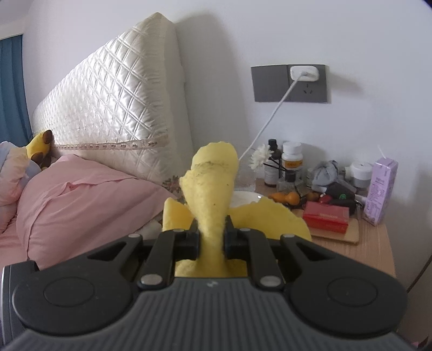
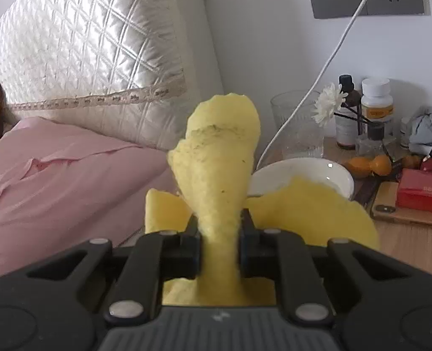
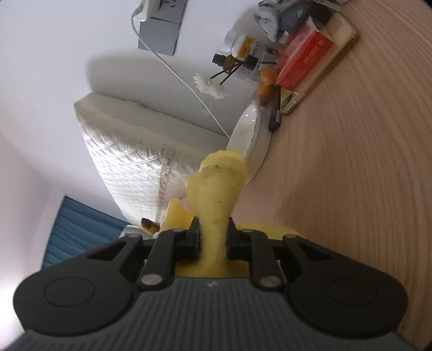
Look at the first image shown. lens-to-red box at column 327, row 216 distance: 300 mm
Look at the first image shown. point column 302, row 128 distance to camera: 422 mm
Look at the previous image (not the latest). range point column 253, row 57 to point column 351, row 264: 498 mm
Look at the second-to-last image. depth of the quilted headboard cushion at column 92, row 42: 523 mm
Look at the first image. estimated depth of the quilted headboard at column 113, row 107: 503 mm
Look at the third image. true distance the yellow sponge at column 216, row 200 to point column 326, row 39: 181 mm
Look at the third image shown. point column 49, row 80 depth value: 489 mm
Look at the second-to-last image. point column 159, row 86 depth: 492 mm
